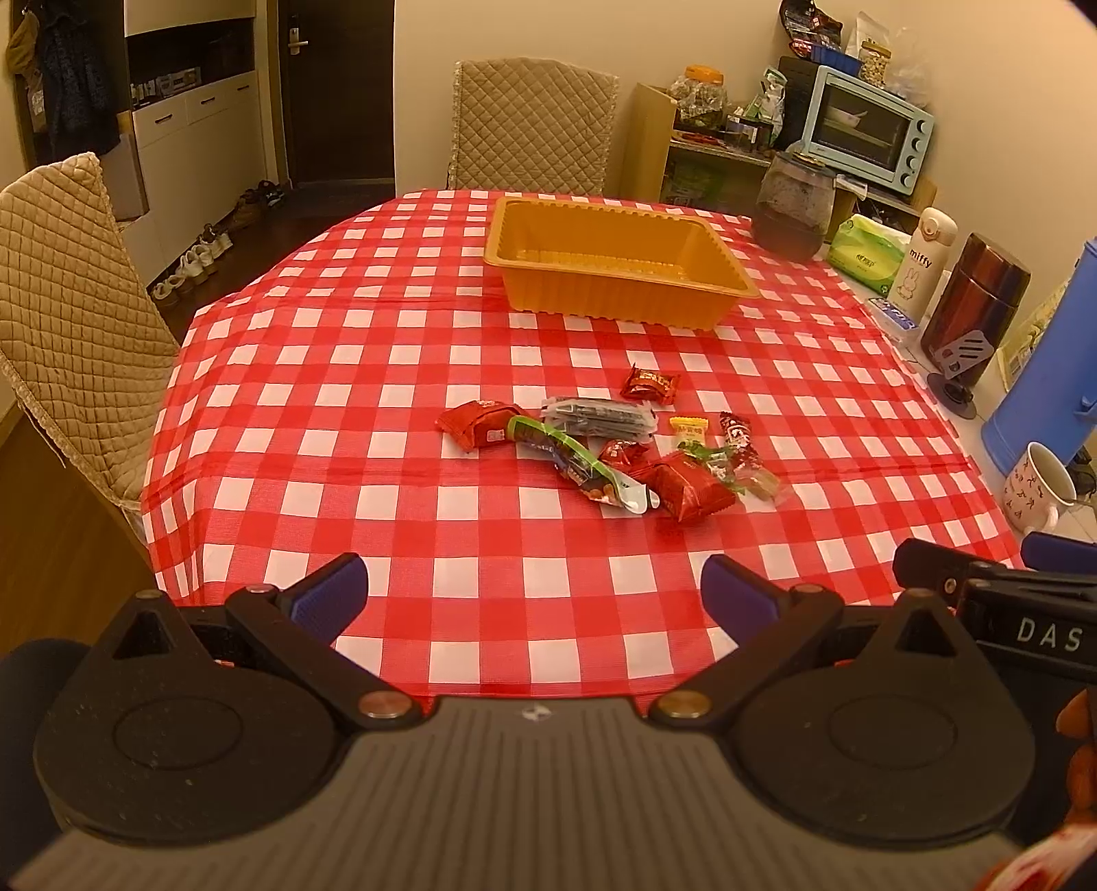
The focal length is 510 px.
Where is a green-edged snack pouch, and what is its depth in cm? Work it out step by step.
Location: (603, 484)
Opposite edges: (510, 421), (645, 511)
Apparent size = √((645 − 510)² + (511 − 421)²) = 162 px
Real size ≈ 11.1 cm
Depth = focal length × real size ÷ apparent size = 510 × 11.1 ÷ 162 = 34.9 cm
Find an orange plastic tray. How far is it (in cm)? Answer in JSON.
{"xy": [653, 261], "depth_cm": 62.9}
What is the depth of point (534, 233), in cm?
61.2
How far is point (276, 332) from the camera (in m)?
0.46
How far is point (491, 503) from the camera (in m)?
0.34
